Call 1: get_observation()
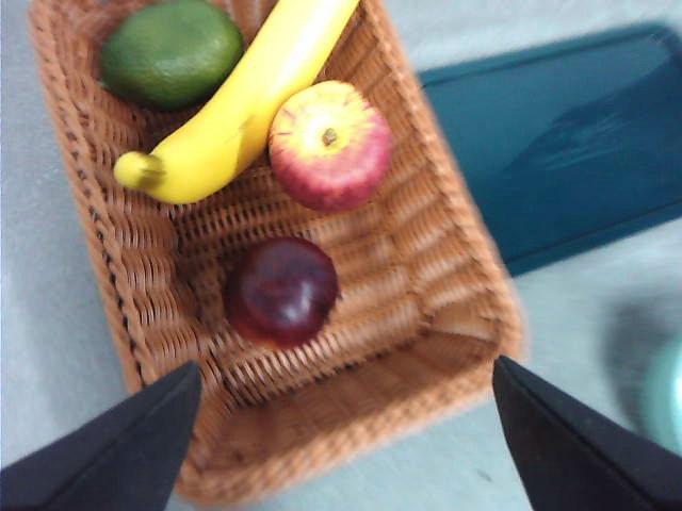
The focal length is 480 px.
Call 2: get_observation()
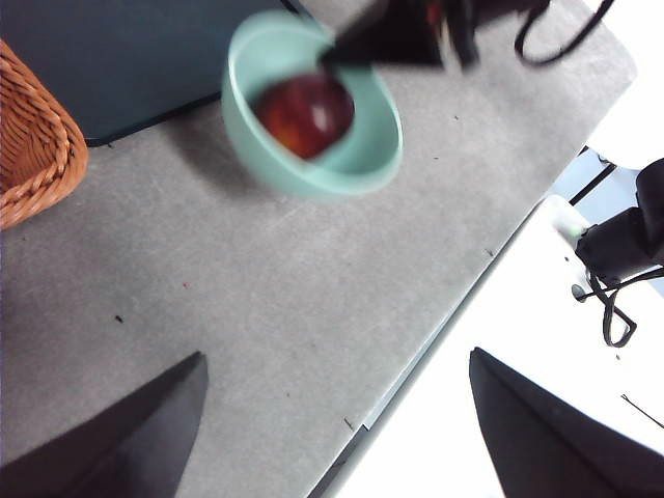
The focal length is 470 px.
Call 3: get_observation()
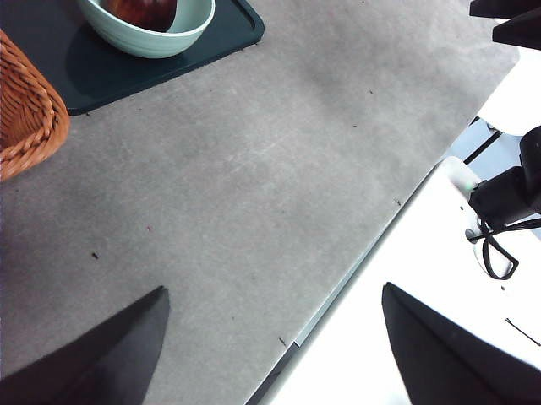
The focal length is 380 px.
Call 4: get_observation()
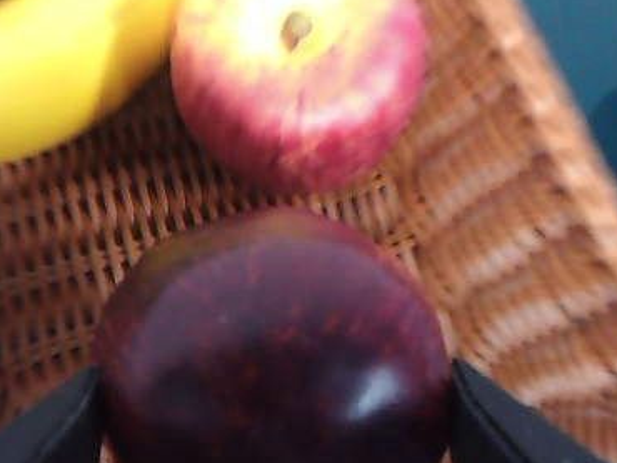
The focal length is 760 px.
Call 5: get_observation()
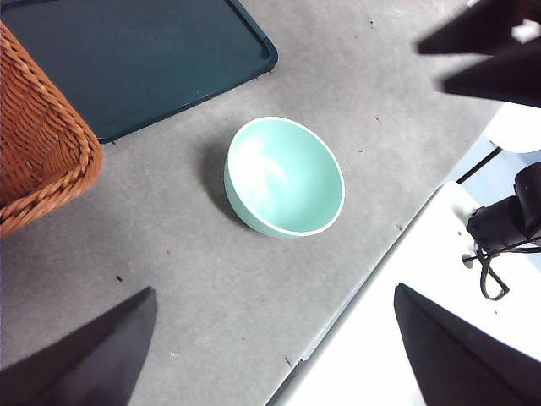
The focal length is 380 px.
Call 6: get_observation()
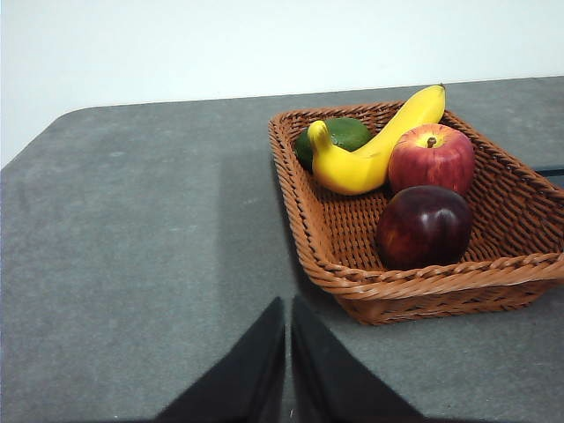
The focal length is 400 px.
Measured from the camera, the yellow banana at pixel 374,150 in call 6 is 37cm away.
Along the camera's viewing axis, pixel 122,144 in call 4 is 24cm out.
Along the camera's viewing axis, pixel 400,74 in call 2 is 50cm out.
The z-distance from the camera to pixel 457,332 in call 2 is 39cm.
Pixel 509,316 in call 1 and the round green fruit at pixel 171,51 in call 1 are 23cm apart.
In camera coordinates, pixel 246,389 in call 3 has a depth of 29cm.
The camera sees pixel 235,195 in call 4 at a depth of 24cm.
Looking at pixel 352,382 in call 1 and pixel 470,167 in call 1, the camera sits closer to pixel 352,382 in call 1.
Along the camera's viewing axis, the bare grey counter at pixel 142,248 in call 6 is 35cm out.
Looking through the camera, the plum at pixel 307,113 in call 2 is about 31cm away.
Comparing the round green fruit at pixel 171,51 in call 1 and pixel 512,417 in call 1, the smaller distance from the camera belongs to pixel 512,417 in call 1.
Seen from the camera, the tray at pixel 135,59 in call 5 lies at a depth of 39cm.
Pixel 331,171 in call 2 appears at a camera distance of 34cm.
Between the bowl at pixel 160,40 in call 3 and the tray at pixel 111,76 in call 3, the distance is 6cm.
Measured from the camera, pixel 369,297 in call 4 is 11cm away.
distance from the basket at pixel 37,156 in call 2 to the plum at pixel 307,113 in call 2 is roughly 16cm
